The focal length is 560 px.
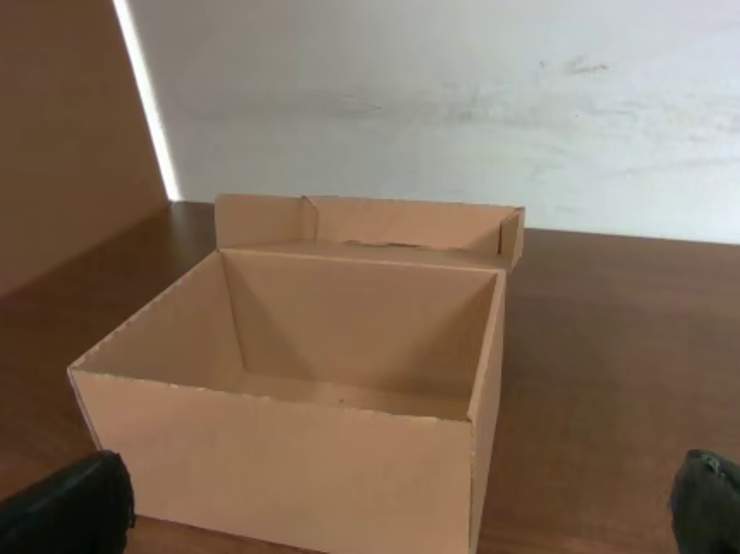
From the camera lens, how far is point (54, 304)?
0.54 metres

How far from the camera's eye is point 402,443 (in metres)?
0.23

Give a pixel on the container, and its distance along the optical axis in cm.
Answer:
(287, 451), 25.1 cm

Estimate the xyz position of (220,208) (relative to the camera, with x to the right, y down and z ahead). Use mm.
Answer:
(-108, -50, 416)

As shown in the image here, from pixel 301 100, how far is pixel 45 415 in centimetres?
41.5

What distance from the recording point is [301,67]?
62.8 cm

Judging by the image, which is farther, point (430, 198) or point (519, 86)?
point (430, 198)

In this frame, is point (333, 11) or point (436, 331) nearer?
point (436, 331)

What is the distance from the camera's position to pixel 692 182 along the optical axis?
532 mm

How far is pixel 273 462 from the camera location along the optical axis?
0.26 meters

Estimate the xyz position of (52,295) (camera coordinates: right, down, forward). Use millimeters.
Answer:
(-303, 18, 554)

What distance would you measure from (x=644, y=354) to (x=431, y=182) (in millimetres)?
315

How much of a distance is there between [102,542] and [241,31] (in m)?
0.64

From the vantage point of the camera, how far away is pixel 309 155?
67.5cm

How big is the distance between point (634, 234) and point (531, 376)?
276 mm

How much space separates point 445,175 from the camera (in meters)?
0.62

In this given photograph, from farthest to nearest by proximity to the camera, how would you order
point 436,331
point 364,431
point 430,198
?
point 430,198, point 436,331, point 364,431

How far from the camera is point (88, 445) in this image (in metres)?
0.37
